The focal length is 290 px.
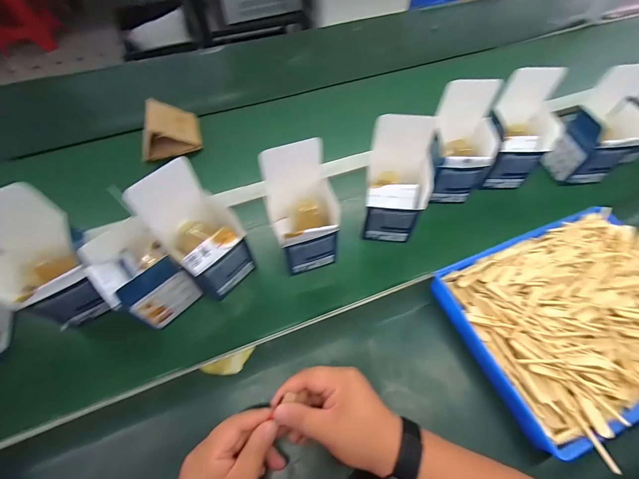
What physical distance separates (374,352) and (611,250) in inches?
14.90

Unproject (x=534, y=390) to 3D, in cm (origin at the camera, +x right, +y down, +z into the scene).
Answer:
(24.8, 17.5, 33.2)

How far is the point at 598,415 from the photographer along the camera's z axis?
12.33 inches

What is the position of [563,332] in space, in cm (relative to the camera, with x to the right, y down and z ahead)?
(31.2, 11.9, 36.6)

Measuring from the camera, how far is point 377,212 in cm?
43.1

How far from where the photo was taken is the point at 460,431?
340 millimetres

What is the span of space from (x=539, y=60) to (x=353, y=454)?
146.8 cm

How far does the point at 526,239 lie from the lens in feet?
1.50

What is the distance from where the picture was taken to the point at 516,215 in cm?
71.8

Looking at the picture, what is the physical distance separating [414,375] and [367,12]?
7.381ft

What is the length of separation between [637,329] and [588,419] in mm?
144

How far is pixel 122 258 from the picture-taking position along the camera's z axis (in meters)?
0.38

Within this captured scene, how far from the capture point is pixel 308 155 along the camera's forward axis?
1.265 feet

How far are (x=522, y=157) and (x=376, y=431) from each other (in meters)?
0.48

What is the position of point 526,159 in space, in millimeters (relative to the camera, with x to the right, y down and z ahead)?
(357, -137, 494)

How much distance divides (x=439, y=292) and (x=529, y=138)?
0.33 m

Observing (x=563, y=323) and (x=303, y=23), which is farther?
(x=303, y=23)

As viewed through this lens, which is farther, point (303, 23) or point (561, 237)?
point (303, 23)

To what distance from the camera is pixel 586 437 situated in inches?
12.12

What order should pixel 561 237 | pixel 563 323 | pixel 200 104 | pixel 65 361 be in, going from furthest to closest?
pixel 200 104, pixel 65 361, pixel 561 237, pixel 563 323

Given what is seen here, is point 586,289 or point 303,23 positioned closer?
point 586,289

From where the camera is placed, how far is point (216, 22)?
183.5 centimetres

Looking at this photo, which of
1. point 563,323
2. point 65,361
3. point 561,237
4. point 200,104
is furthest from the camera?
point 200,104
